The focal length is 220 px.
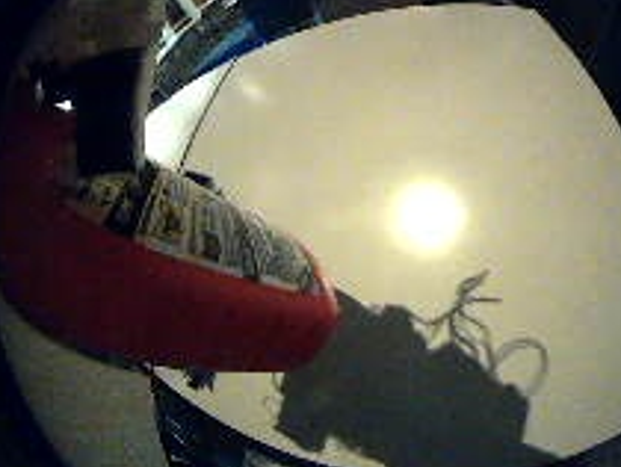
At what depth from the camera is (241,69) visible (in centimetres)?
52.5

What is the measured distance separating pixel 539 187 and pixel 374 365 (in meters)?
0.26

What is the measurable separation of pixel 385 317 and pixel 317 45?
53.8 centimetres

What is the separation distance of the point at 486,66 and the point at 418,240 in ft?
0.98

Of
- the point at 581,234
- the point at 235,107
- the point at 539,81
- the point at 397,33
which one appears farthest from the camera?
the point at 235,107

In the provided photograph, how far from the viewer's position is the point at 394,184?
23.2 centimetres

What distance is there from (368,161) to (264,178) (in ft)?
0.52

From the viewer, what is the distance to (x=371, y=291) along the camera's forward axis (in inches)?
8.50

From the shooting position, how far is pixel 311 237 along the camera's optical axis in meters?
0.27

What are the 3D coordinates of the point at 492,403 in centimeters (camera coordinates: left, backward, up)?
(-15.1, -12.8, -16.9)

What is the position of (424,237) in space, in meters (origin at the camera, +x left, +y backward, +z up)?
(-0.112, -0.201, -0.005)

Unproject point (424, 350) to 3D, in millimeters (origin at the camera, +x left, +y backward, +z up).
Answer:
(-99, -176, -113)

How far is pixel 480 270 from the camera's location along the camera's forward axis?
0.17m

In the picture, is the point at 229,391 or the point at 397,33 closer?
the point at 229,391

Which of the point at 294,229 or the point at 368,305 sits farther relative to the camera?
the point at 294,229

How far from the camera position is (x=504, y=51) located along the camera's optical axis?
19.4cm

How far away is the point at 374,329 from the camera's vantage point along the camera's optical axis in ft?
0.67

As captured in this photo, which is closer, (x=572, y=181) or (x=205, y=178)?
(x=572, y=181)

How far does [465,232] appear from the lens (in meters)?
0.18

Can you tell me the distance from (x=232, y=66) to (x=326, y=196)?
0.59 m

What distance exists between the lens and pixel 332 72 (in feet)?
1.13

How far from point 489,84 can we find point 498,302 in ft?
0.97

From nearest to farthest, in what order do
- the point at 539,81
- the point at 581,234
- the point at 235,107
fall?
the point at 581,234
the point at 539,81
the point at 235,107
